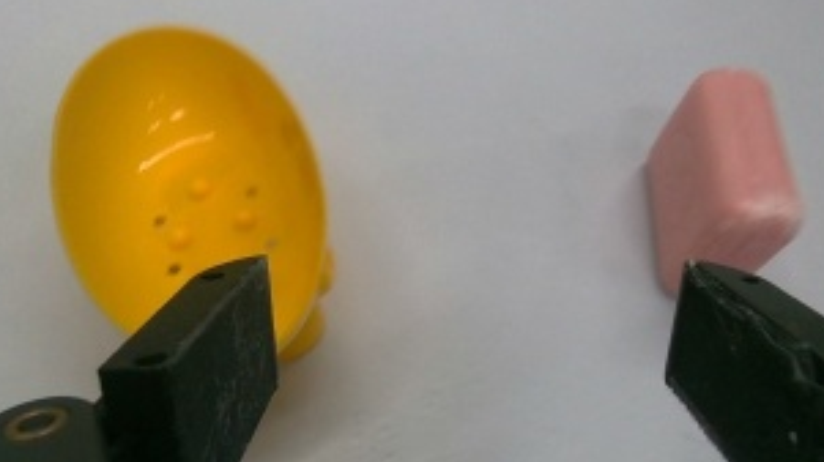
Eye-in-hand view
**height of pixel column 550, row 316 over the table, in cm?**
0.0 cm

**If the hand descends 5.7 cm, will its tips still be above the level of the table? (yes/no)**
yes

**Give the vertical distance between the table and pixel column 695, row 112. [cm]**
4.7 cm

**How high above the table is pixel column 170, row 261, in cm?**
2.4 cm

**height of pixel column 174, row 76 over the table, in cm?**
4.6 cm

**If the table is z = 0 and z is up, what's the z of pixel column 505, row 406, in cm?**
0.0 cm

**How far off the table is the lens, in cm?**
19.4 cm

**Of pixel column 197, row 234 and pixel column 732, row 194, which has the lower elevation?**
pixel column 197, row 234

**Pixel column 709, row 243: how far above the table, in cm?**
4.0 cm

